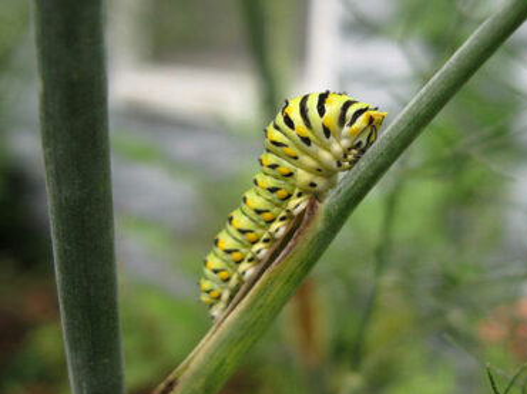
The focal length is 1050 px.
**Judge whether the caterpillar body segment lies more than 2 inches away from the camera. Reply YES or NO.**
YES

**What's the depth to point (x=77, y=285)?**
about 4.3 inches

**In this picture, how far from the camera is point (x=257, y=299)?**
about 4.6 inches

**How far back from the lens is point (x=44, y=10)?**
about 3.8 inches

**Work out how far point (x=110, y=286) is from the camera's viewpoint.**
about 4.4 inches

